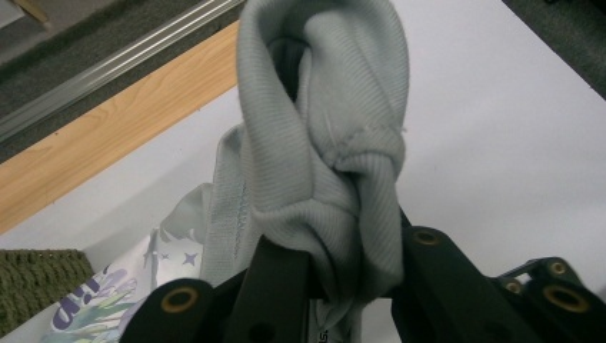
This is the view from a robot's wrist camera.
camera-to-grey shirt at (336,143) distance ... 7 cm
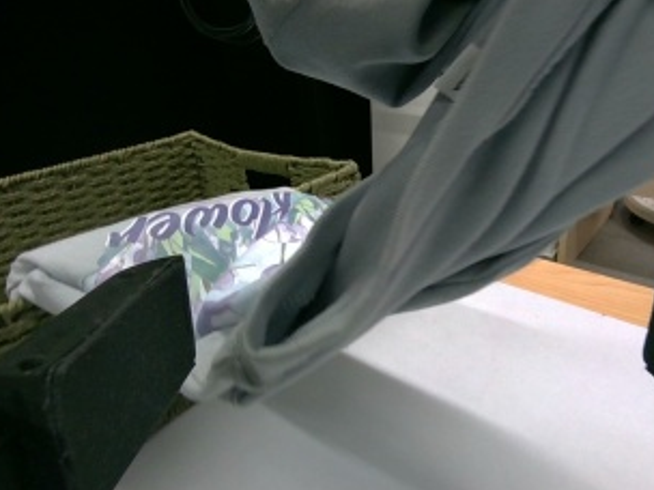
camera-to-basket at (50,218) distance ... 48 cm
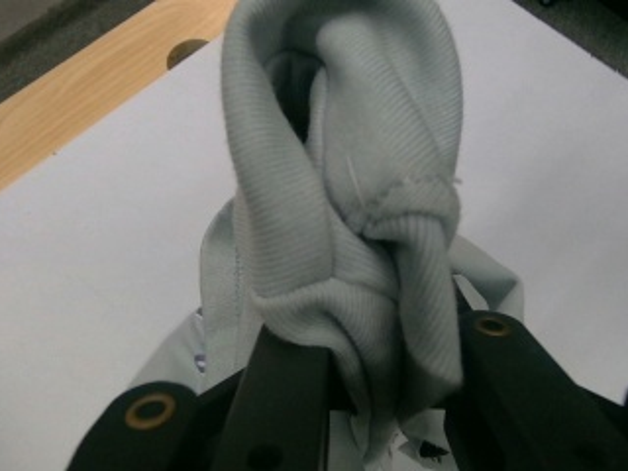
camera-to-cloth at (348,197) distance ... 7 cm
